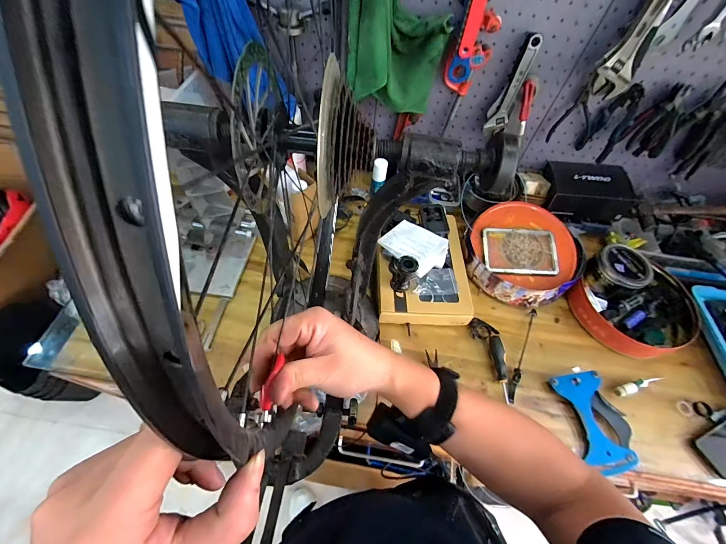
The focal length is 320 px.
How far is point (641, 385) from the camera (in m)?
0.722
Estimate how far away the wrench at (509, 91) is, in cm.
75.2
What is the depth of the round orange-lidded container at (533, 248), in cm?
82.9
